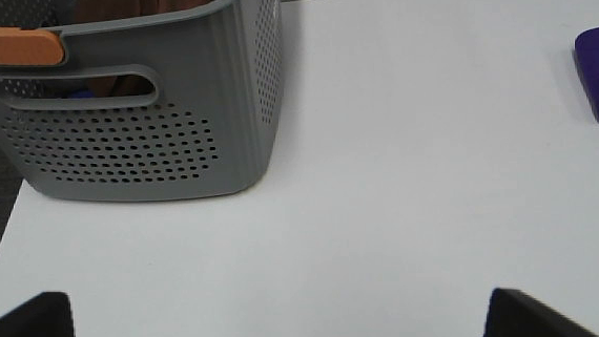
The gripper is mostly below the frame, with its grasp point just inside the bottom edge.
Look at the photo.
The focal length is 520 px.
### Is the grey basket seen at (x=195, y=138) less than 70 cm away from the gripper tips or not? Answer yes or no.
Yes.

